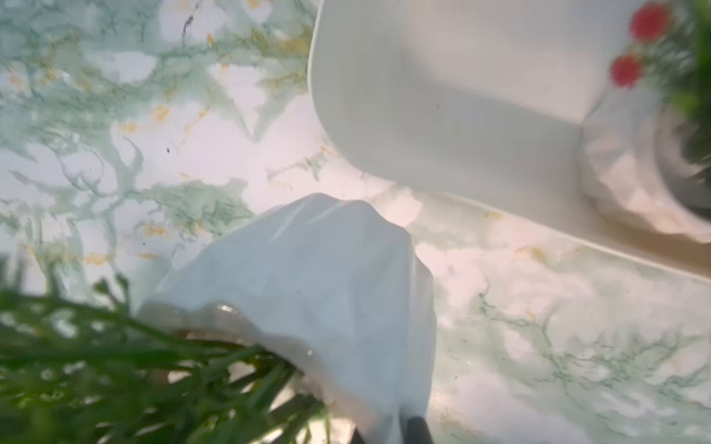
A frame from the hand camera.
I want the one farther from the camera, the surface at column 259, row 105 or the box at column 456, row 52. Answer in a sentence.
Out of the surface at column 259, row 105 and the box at column 456, row 52, the one further from the camera is the surface at column 259, row 105.

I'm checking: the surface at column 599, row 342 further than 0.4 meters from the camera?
no

